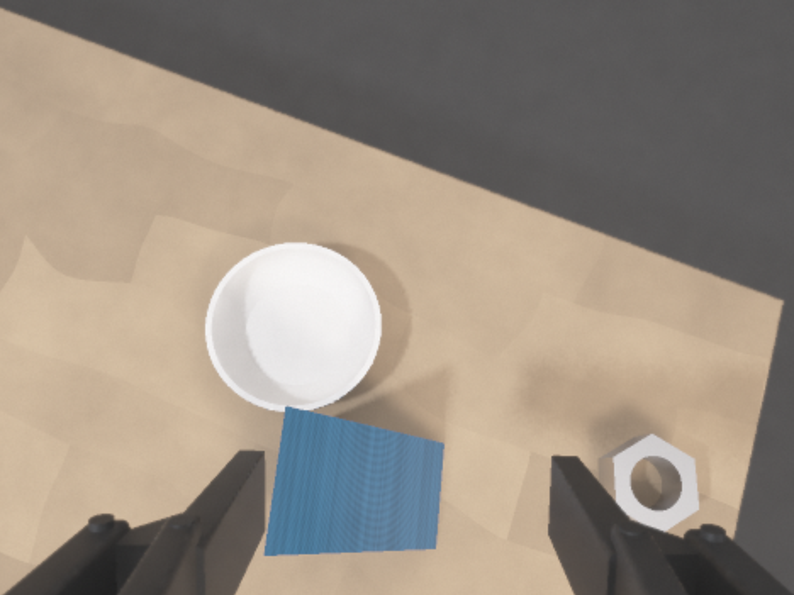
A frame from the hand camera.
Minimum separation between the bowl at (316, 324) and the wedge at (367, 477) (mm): 6
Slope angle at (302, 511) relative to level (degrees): 54
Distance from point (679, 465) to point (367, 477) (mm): 147
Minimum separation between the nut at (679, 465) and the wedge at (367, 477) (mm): 75
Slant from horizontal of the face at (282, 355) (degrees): 0
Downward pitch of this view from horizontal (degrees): 74
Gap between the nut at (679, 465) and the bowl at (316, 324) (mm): 118
